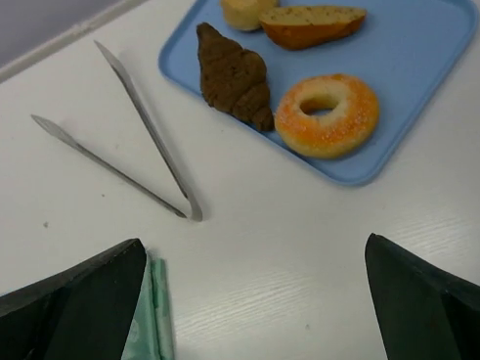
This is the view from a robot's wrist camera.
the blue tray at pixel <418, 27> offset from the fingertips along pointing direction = 28.9 cm
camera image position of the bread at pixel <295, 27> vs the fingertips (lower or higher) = higher
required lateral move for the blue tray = right
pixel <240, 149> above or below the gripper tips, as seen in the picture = above
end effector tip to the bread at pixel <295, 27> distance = 30.1 cm
